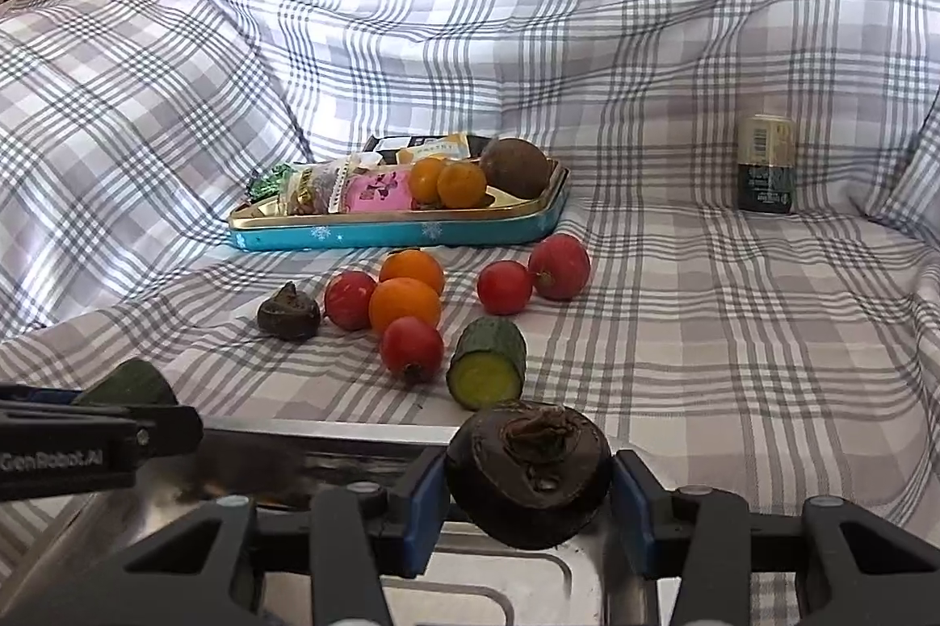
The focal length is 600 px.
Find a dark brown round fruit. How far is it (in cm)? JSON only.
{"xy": [529, 473], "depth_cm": 12.6}
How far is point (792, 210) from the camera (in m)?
0.53
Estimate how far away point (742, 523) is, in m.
0.08
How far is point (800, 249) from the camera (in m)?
0.44
